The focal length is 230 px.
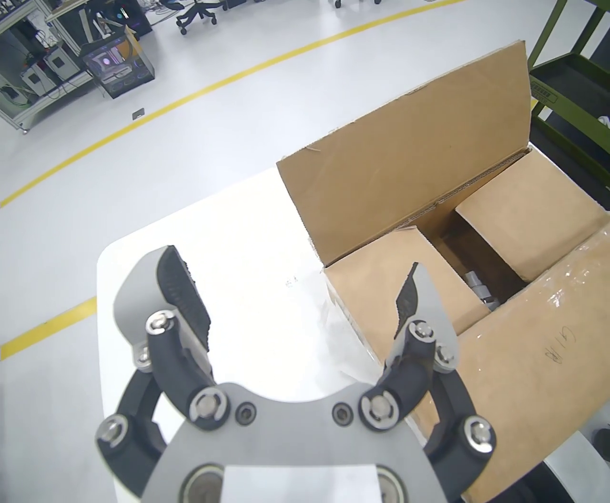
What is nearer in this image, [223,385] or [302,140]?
[223,385]

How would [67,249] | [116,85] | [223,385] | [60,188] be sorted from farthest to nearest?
[116,85]
[60,188]
[67,249]
[223,385]

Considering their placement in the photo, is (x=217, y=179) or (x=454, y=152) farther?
(x=217, y=179)

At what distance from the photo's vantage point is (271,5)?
7.745 feet

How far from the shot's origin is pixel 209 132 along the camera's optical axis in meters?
1.59

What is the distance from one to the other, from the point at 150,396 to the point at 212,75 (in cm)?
252.0

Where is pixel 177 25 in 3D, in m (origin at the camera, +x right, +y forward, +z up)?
(-1.482, 2.590, 2.832)

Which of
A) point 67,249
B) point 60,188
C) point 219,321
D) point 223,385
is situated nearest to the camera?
point 223,385

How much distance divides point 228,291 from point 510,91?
478mm

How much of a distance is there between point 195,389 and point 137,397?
0.03m

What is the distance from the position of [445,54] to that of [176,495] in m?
2.43

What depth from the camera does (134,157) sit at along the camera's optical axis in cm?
161.9

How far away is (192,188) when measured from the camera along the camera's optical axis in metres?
1.40

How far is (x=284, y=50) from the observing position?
1889 mm

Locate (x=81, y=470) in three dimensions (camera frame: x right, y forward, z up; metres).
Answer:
(-0.997, 0.911, -1.003)

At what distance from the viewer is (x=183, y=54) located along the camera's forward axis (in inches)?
86.26

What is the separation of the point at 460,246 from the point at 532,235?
0.12 metres

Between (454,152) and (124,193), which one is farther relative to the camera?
(124,193)

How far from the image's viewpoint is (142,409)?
0.07 m

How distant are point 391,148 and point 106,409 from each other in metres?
0.60

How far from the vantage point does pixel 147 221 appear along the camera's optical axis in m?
1.35

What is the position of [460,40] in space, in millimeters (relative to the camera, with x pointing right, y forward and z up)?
(1274, 1602, 1664)

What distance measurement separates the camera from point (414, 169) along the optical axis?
0.23m
